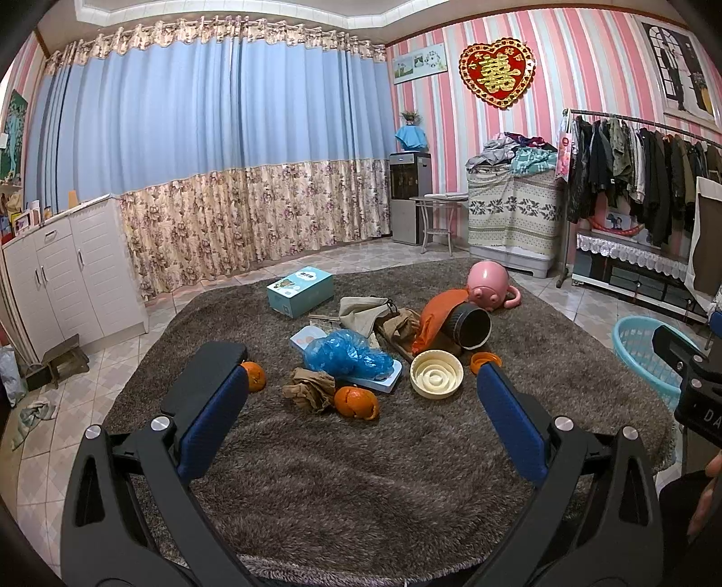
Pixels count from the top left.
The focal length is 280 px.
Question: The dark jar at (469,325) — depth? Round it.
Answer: 35 cm.

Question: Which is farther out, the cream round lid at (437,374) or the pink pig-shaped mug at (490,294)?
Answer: The pink pig-shaped mug.

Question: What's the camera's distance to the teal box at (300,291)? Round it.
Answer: 48 cm.

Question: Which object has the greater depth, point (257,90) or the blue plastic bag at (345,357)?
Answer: Point (257,90).

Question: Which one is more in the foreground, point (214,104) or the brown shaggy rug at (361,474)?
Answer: The brown shaggy rug at (361,474).

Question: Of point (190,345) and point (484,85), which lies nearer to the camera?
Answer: Point (190,345).

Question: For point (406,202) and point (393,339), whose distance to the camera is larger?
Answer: Point (406,202).

